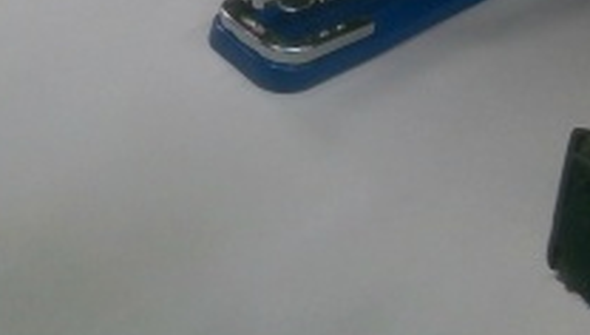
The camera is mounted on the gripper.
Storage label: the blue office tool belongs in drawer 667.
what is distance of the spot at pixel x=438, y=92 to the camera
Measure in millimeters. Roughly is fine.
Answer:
roughly 244 mm
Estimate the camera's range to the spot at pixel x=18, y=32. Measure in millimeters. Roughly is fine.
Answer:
roughly 262 mm
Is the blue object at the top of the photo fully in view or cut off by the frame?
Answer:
Cut off by the frame
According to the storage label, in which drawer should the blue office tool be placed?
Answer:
The blue office tool should be placed in drawer 667.
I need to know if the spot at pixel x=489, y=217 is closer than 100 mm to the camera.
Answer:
no
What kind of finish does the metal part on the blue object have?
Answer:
The metal part has a shiny, reflective finish.
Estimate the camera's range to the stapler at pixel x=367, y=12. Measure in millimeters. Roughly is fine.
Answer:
roughly 257 mm
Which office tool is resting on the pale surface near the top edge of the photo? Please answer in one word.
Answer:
Stapler
